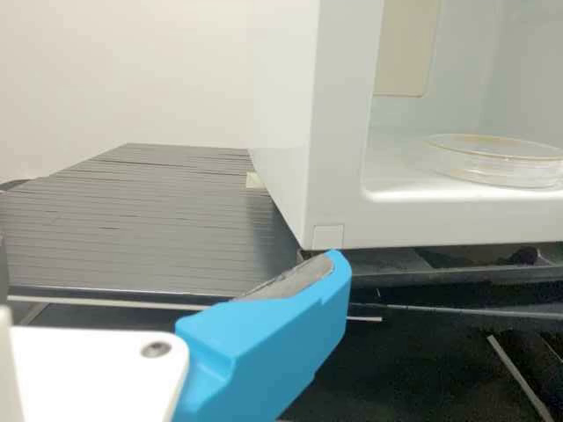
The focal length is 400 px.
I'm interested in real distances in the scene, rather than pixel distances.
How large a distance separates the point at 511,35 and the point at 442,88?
8.9 cm

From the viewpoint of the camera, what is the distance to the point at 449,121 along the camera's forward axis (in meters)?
0.501

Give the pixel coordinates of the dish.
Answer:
[500, 167]

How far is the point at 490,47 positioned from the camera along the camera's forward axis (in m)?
0.476

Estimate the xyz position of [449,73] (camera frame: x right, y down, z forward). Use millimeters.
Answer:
(204, -166, 483)

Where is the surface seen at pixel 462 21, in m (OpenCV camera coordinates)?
(0.211, -0.221, 0.466)

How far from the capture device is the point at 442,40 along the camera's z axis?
0.470 metres

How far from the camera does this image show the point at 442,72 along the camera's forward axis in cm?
48.2

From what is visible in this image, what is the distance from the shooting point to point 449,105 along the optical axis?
0.495 metres

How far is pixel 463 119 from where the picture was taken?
1.645 ft

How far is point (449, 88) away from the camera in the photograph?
48.9 centimetres

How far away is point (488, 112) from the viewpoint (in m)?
0.489
